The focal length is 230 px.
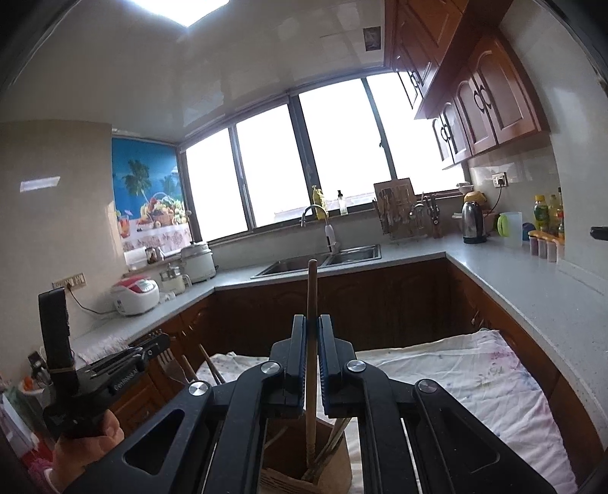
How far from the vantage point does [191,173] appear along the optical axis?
7.058 ft

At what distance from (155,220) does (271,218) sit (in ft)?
3.563

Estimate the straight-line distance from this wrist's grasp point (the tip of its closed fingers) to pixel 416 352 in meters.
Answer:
0.440

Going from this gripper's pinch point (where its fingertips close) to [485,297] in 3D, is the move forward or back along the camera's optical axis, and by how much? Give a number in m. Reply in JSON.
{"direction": "forward", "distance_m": 0.468}

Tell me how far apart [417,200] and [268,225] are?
1.224m

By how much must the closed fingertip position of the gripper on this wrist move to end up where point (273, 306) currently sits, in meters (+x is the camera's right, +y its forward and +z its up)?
(-0.212, 1.244, -0.239)

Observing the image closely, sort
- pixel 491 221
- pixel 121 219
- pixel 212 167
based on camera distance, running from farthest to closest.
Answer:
pixel 212 167
pixel 121 219
pixel 491 221

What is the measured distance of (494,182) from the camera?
1116mm

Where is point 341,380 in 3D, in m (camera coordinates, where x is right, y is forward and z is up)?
(0.011, 0.073, -0.041)

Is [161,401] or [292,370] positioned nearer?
[292,370]

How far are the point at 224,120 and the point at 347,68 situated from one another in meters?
1.267

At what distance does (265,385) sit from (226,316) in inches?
61.16

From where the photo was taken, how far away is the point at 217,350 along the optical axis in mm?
1384

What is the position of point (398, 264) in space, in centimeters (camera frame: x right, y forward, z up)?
(45.8, 113.6, -2.0)

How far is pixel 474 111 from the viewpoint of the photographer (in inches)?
28.13

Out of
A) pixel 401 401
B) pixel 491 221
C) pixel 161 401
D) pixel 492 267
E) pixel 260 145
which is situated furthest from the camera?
pixel 260 145

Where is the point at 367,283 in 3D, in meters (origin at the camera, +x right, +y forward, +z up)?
(0.307, 1.201, -0.121)

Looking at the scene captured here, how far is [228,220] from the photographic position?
215.9 centimetres

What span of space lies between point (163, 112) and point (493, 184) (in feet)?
8.443

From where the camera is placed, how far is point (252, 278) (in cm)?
144.3

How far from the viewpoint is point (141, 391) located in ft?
2.520

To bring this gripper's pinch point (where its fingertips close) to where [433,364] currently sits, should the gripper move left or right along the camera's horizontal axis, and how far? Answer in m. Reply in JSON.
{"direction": "right", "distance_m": 0.261}

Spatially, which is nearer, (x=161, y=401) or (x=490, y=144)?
(x=490, y=144)

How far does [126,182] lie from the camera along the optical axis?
4.691 feet

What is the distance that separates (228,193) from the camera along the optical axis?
2.094m

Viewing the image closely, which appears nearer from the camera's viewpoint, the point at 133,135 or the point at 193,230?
the point at 133,135

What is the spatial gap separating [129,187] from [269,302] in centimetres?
153.5
